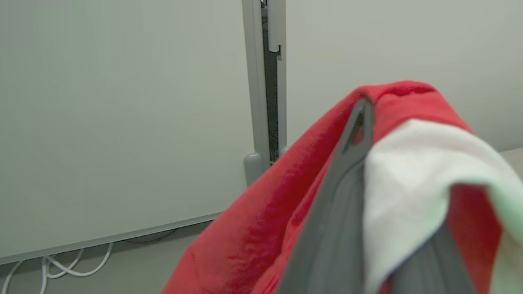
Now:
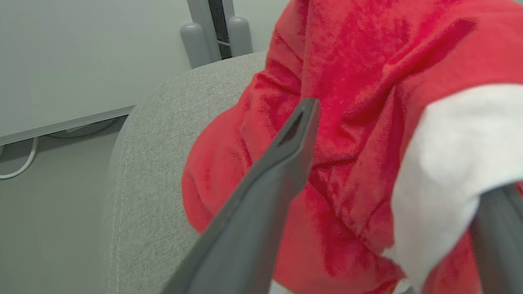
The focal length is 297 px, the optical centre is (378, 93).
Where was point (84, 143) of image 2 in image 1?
[148, 248]
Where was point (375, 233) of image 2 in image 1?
out of view
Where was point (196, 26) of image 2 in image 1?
[256, 155]
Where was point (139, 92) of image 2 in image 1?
[202, 206]
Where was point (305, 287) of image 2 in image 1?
out of view
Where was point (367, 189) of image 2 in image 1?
out of view
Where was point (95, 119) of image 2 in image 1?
[163, 228]
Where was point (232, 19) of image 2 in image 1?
[285, 149]
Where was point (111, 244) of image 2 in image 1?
out of view
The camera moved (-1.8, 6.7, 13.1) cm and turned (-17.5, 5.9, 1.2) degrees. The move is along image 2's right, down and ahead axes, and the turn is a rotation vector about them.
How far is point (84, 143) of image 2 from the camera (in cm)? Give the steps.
In image 1: (148, 248)
Lens distortion: too large to triangulate
Depth ≈ 58.9 cm
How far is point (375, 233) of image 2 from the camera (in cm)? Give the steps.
In image 1: out of view, so can't triangulate
Depth ≈ 11.3 cm
